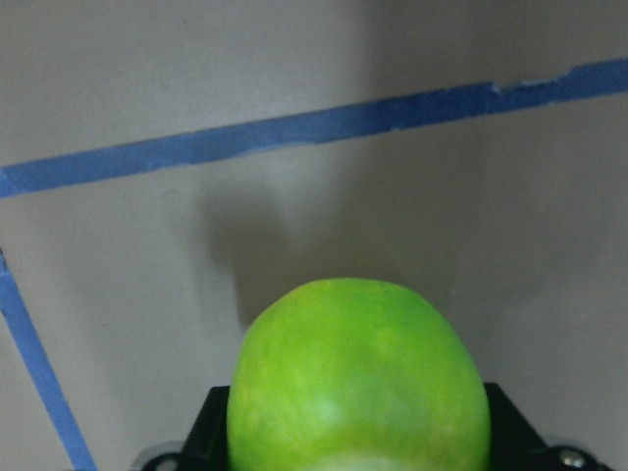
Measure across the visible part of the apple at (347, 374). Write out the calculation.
Physical size ≈ 7.4 cm
Edge pixels: (234, 374), (479, 374)
Size in the image = 479 − 234 = 245 px
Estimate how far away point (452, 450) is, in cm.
11.7
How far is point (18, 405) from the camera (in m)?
0.18
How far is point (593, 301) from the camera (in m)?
0.17
